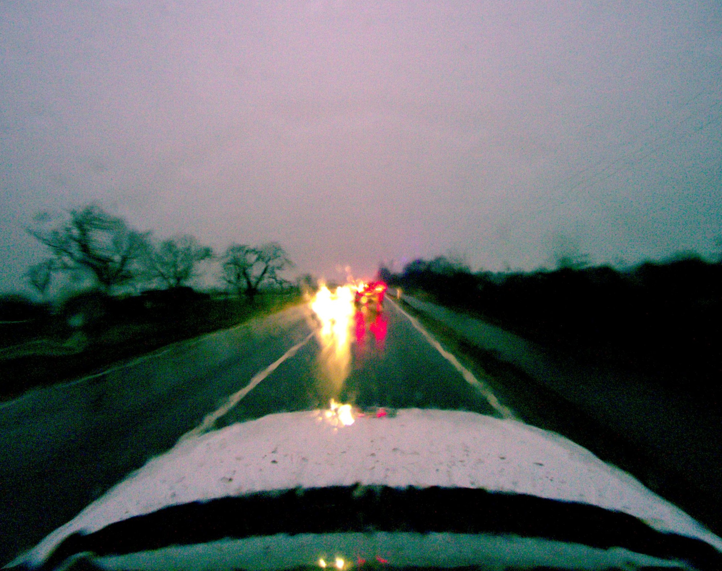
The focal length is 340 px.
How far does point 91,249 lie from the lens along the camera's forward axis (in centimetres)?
2963

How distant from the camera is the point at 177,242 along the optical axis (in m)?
41.3

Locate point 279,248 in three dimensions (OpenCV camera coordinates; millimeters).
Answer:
(-9925, -4522, 41351)

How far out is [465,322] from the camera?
13.5 m

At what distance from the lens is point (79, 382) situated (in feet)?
20.1

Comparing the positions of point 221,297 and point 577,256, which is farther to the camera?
point 221,297

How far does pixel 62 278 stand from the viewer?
28.1 m

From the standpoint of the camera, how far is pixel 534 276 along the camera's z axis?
40.9 ft

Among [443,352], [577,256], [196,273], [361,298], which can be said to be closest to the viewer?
[443,352]

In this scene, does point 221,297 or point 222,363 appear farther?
point 221,297

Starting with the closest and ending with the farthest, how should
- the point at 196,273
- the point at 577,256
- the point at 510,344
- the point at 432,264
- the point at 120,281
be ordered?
the point at 510,344 → the point at 577,256 → the point at 120,281 → the point at 196,273 → the point at 432,264

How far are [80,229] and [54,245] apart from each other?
256cm

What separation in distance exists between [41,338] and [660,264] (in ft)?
137

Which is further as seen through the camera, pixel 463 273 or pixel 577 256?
pixel 463 273

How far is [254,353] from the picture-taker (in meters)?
7.61

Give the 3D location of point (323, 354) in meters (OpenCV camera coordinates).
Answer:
(-0.78, 1.45, 7.20)

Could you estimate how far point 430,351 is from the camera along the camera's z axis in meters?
7.32

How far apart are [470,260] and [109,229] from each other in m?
31.8

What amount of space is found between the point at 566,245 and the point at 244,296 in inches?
821

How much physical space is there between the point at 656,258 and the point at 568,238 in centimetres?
2136

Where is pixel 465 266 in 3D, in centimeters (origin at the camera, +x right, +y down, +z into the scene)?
(763, -138, 2433)

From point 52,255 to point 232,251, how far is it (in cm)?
1746

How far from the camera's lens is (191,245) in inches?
1656
